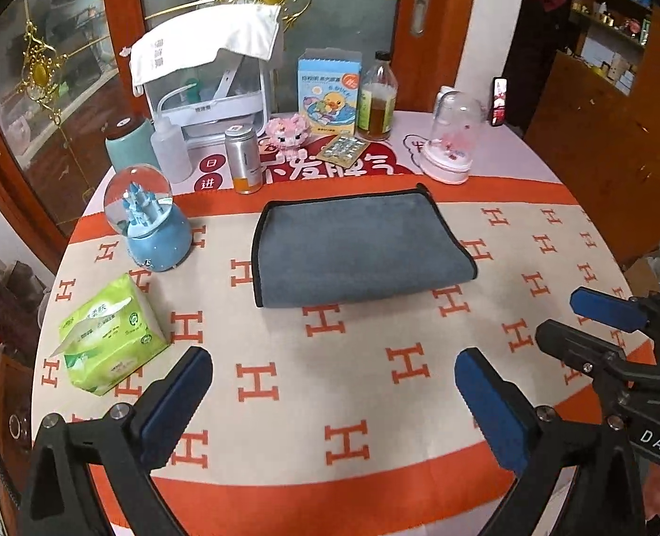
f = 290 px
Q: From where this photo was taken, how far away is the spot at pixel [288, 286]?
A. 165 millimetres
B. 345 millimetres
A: B
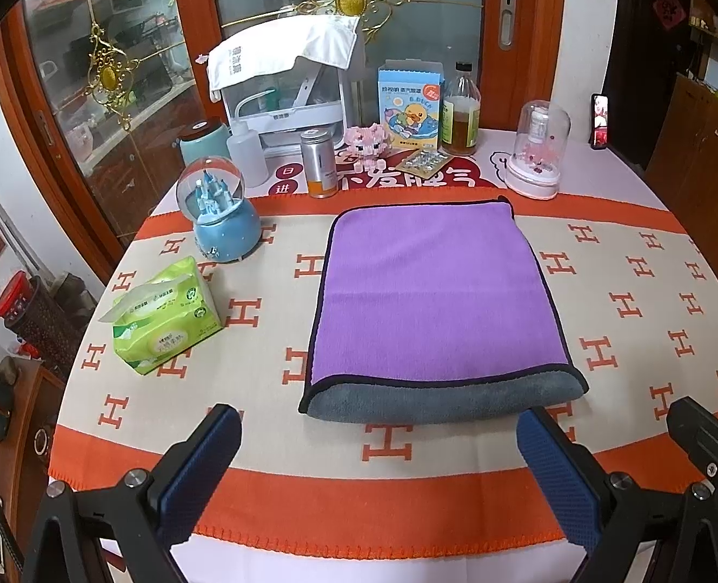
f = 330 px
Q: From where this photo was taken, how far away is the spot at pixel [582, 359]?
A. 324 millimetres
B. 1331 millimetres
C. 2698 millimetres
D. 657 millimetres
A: A
